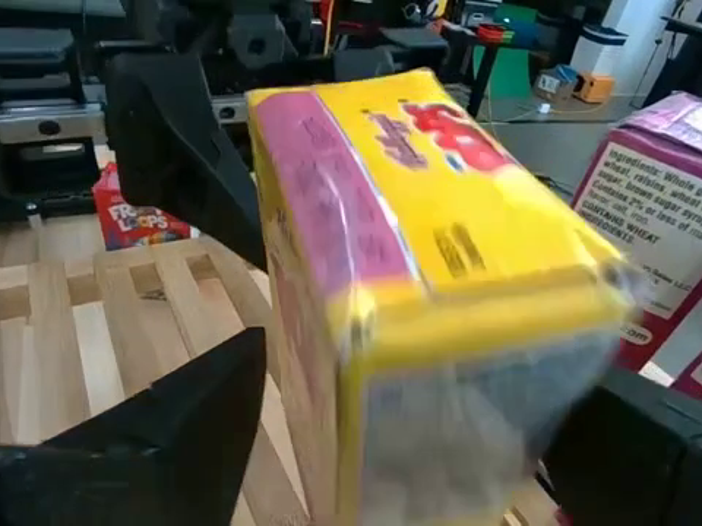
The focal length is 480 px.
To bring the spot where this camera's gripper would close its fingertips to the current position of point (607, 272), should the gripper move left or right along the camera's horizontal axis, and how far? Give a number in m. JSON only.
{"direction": "right", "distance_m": 0.022}

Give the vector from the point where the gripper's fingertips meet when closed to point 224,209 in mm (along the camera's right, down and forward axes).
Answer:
(-51, -36, 42)

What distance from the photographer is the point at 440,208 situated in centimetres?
6.8

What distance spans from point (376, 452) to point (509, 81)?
420.7cm

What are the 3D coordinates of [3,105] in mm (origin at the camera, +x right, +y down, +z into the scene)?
(-111, -50, 151)

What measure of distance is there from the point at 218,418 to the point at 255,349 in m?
0.018

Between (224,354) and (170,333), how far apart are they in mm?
132

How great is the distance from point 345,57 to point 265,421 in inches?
5.70

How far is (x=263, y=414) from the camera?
0.599ft

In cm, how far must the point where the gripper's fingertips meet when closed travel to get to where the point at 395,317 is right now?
5.4

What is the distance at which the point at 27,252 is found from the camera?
0.475m

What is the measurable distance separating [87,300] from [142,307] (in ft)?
0.080

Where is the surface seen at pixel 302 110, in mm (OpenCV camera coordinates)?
(-9, -28, 87)

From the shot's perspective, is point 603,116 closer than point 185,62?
No

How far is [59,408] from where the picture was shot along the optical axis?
16.8cm

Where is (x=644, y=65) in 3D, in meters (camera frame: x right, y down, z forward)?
(2.454, -1.659, 3.959)

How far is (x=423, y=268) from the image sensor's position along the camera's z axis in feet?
0.198

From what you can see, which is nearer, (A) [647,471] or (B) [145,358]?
(A) [647,471]

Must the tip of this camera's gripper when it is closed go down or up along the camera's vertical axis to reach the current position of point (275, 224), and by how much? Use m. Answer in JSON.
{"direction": "up", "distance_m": 0.026}

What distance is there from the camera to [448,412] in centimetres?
6.5

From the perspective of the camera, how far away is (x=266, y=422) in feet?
0.590

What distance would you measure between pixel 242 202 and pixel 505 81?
4.099 metres

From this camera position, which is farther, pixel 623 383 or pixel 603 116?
pixel 603 116

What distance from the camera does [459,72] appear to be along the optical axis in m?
3.604

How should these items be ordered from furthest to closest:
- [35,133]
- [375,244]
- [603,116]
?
[603,116] → [35,133] → [375,244]

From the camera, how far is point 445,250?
6.3 cm

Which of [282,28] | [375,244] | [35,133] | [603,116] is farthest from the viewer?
[603,116]
